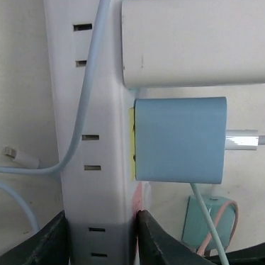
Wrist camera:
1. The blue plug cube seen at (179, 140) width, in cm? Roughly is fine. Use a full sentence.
The physical width of the blue plug cube seen at (179, 140) comes out to 4 cm.
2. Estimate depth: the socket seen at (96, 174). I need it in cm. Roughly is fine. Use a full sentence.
From the viewpoint of this photo, the socket seen at (96, 174) is 12 cm away.
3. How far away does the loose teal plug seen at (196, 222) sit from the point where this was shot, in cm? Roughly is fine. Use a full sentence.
The loose teal plug seen at (196, 222) lies at roughly 24 cm from the camera.
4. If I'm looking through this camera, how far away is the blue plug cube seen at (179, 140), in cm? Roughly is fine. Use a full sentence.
Relative to the camera, the blue plug cube seen at (179, 140) sits at a depth of 12 cm.
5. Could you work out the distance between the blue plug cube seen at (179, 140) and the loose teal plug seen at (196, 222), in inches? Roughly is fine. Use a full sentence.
As the crow flies, the blue plug cube seen at (179, 140) to the loose teal plug seen at (196, 222) is 5 in.
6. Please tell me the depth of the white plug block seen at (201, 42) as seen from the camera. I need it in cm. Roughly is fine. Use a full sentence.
The white plug block seen at (201, 42) lies at roughly 10 cm from the camera.
